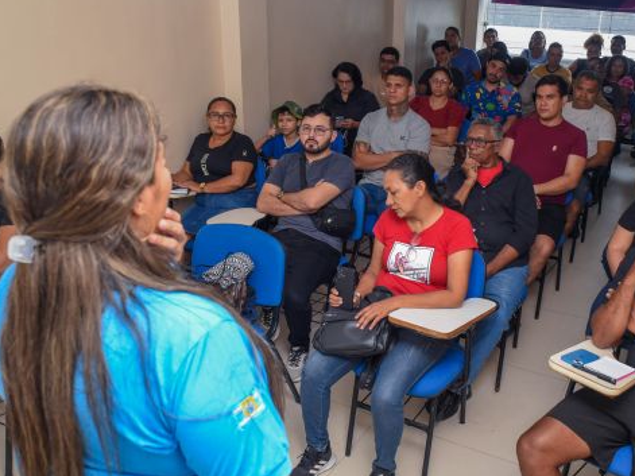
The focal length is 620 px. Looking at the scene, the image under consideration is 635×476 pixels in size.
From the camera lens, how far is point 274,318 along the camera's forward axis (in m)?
3.15

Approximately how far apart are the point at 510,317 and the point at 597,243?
2.41 meters

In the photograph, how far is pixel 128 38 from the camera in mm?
3671

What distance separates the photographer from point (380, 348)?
7.76 ft

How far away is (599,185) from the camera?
5.12 m

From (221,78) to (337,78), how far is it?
1.21m

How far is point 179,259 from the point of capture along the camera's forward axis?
1048 mm

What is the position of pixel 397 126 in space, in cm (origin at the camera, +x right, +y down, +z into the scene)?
(56, -78, 431)

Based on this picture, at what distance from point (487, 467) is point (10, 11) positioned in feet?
9.55

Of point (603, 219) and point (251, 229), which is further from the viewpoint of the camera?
point (603, 219)

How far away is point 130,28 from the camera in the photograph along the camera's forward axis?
3.67 m

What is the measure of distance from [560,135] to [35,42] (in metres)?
2.96

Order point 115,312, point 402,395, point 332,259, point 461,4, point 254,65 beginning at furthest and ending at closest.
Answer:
point 461,4, point 254,65, point 332,259, point 402,395, point 115,312

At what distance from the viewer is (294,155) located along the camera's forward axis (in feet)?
11.8

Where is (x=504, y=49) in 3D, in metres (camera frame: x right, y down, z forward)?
(2.59, -2.61, 8.38)

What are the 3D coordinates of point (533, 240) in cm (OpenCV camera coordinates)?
(110, 1, 307)

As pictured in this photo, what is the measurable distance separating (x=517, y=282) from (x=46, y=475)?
2.50 metres

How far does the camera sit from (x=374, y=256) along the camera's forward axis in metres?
2.80

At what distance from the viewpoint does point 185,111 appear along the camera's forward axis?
13.7 feet

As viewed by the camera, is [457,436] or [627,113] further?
[627,113]

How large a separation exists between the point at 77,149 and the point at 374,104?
4.83m

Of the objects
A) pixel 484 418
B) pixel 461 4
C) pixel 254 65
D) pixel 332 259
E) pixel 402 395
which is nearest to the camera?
pixel 402 395

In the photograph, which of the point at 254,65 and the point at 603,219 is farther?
the point at 603,219
